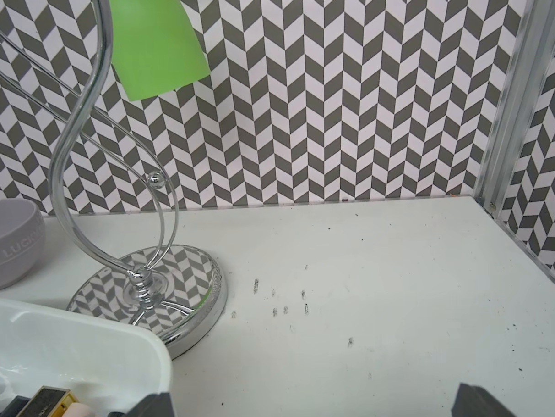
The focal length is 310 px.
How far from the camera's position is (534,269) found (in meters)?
0.324

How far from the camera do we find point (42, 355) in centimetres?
25.4

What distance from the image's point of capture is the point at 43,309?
0.753 ft

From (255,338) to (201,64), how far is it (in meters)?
0.263

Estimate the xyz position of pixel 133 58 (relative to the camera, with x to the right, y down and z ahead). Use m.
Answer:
(-0.128, -0.125, 0.290)

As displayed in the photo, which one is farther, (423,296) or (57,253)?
(57,253)

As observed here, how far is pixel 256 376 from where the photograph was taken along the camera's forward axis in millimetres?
241

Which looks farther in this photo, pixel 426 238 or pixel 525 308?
pixel 426 238

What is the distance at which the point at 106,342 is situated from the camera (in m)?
0.220

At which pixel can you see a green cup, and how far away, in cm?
(149, 24), 28.3 cm

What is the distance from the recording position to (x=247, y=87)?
0.438m

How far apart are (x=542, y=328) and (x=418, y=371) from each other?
0.430 ft

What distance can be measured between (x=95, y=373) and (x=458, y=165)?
523 millimetres

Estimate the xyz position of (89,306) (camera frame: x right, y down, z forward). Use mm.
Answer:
(-176, 87, 293)

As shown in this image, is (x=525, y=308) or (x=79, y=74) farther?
(x=79, y=74)

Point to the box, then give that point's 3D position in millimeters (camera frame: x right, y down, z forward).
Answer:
(21, 305), at (-190, 68, 235)

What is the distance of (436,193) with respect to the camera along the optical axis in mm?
496

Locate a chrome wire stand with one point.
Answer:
(154, 290)

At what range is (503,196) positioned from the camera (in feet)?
1.487

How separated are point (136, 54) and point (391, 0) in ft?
1.016
